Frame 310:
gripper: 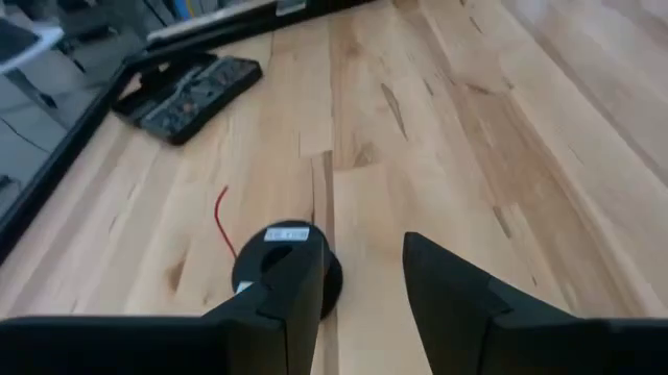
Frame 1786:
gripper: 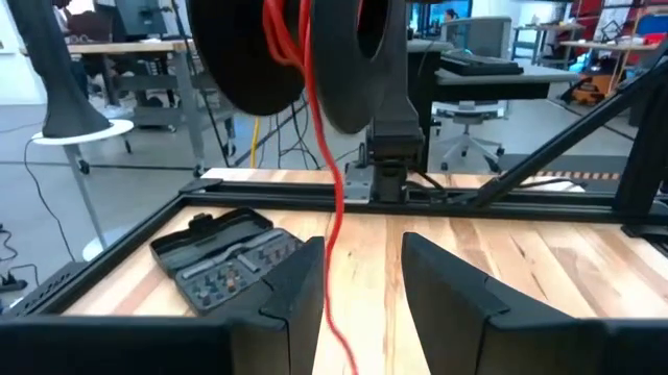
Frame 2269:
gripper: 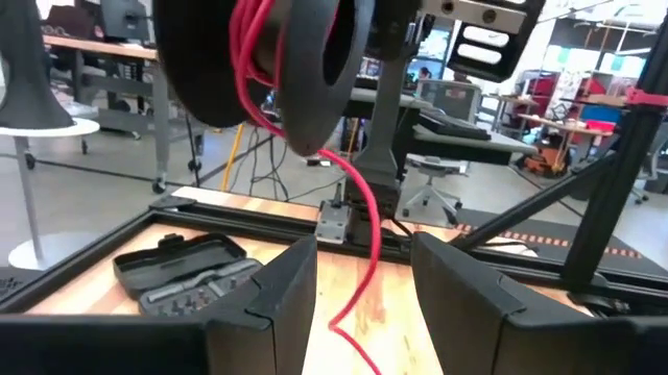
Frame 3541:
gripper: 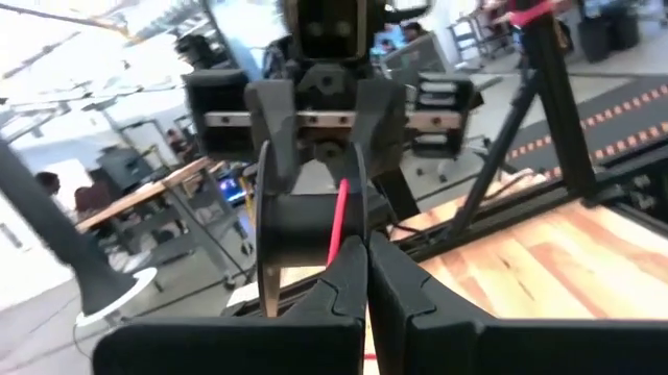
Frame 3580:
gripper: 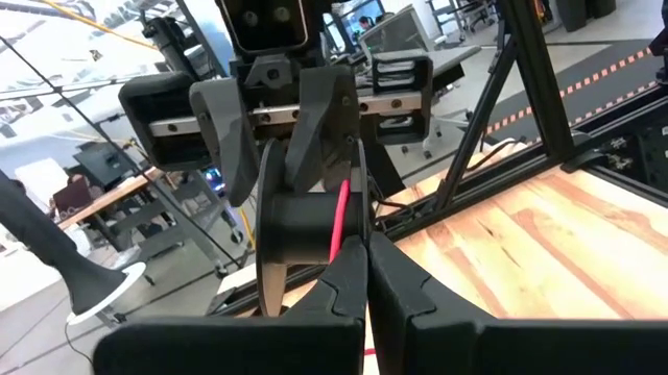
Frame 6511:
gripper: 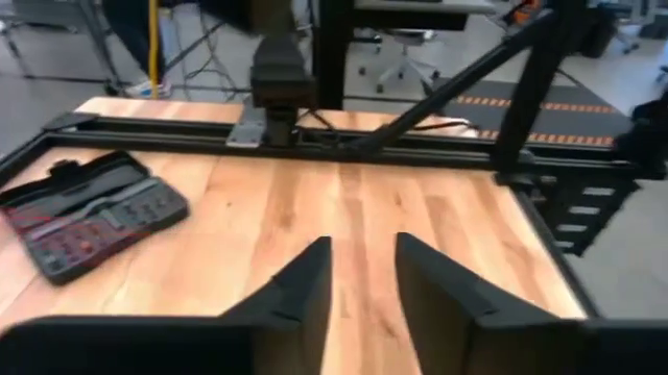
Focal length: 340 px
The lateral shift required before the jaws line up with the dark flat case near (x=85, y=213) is 30.7 cm to the left.
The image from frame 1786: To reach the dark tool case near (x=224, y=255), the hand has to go left.
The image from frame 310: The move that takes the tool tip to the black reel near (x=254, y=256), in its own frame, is 6.6 cm to the left, 6.4 cm down and 10.2 cm forward.
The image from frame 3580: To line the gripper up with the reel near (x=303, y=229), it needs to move 2.2 cm to the left.
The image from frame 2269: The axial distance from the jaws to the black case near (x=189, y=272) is 28.5 cm.
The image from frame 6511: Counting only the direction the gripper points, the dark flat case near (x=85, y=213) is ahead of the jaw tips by 26.3 cm.
